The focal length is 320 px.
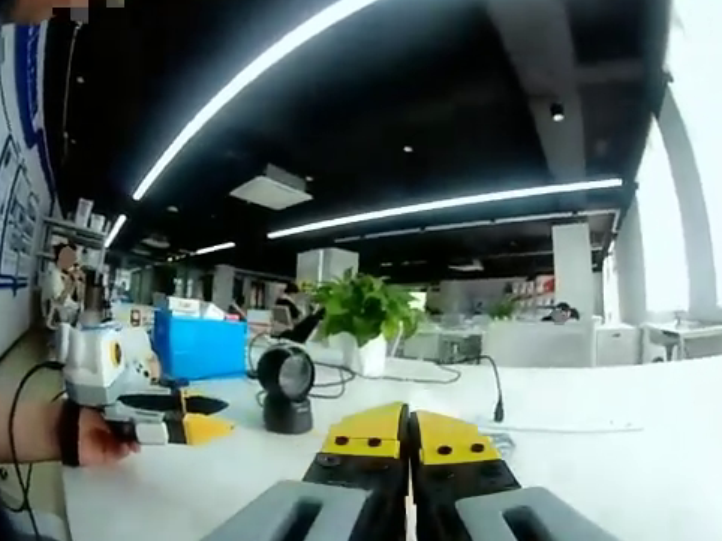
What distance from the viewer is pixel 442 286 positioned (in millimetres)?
5475

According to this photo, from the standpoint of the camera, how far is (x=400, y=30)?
1.82 metres

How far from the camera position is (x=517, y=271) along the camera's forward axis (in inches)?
202.65

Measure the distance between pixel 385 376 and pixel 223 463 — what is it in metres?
0.64

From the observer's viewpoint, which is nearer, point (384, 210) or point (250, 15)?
point (250, 15)

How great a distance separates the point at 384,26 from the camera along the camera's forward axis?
180.3cm

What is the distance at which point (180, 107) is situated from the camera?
8.697 ft

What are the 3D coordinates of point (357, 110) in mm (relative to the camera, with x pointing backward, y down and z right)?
(-2780, -1525, -89)

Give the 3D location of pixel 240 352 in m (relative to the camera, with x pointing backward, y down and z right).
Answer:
(-0.780, 0.216, -0.325)

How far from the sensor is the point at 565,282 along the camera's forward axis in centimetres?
444.6

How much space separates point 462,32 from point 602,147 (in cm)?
213.6

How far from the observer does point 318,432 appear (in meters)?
0.46

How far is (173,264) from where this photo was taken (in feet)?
19.83

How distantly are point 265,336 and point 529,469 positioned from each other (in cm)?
132.6

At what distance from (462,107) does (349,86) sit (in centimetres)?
104.7

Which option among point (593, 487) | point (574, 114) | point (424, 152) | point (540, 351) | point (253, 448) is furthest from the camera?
point (424, 152)

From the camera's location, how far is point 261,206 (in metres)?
4.92

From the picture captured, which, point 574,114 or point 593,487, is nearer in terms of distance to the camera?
point 593,487

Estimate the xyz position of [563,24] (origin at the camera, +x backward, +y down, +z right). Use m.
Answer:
(-1.375, -1.749, 1.320)

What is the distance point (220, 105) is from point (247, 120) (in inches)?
26.21

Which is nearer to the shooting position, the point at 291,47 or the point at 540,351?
the point at 540,351

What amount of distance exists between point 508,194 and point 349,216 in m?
2.37

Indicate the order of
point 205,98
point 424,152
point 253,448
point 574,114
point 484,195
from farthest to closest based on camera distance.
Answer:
point 484,195 → point 424,152 → point 205,98 → point 574,114 → point 253,448
